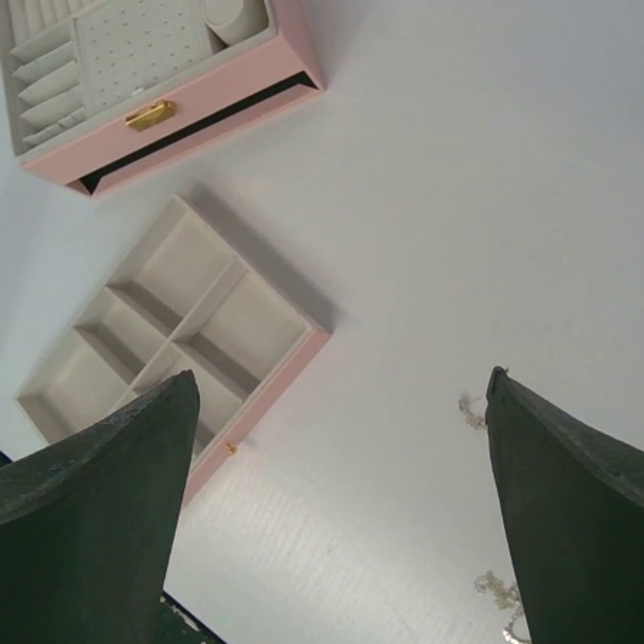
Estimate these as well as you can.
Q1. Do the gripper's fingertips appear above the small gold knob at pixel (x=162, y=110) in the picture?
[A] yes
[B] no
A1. B

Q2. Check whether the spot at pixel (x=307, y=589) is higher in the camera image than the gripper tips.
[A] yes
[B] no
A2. B

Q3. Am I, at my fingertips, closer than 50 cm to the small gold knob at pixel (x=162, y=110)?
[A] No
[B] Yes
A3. B

